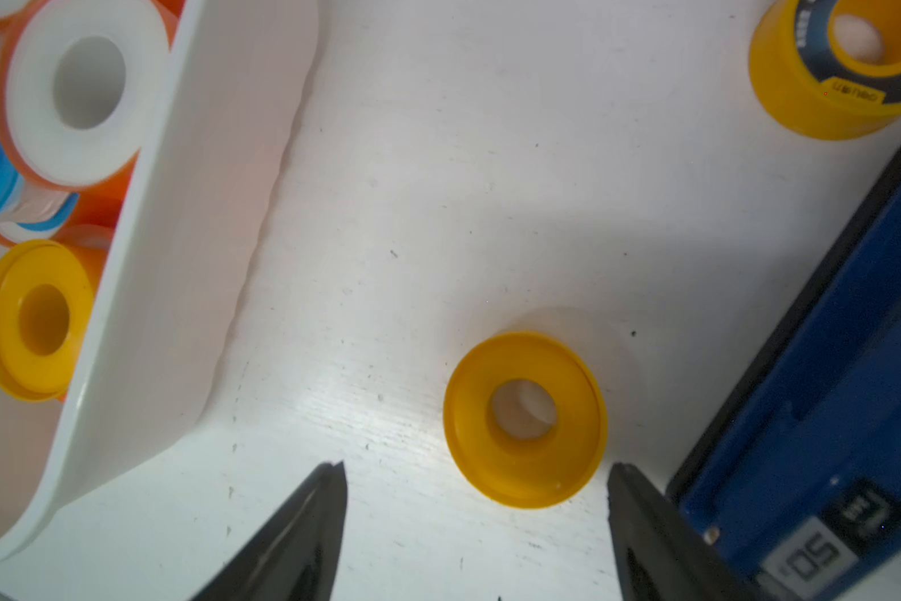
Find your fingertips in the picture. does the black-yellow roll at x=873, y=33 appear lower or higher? higher
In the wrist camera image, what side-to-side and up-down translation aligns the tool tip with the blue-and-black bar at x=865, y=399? right by 0.101 m / up by 0.016 m
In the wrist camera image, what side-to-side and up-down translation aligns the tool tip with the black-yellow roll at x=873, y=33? right by 0.136 m / up by 0.096 m
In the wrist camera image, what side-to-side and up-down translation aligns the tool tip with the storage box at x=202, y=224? left by 0.092 m / up by 0.041 m
